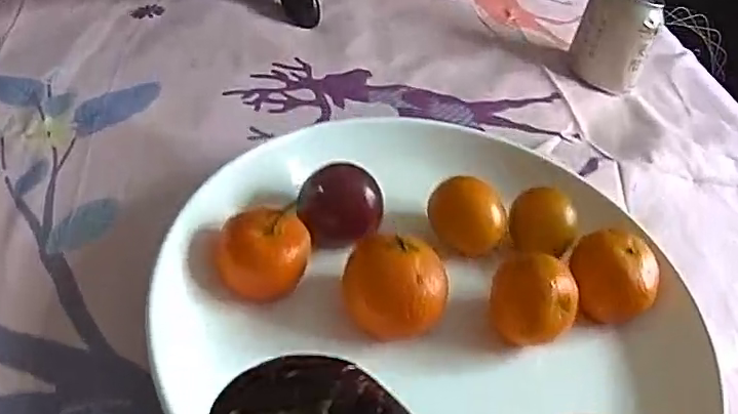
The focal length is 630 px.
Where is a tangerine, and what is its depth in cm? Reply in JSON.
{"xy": [395, 285], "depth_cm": 24.9}
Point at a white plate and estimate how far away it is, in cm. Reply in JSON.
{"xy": [647, 372], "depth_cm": 27.0}
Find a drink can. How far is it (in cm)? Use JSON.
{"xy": [623, 16], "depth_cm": 41.6}
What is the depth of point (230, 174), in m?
0.283
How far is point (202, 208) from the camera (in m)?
0.269
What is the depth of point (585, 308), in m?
0.286
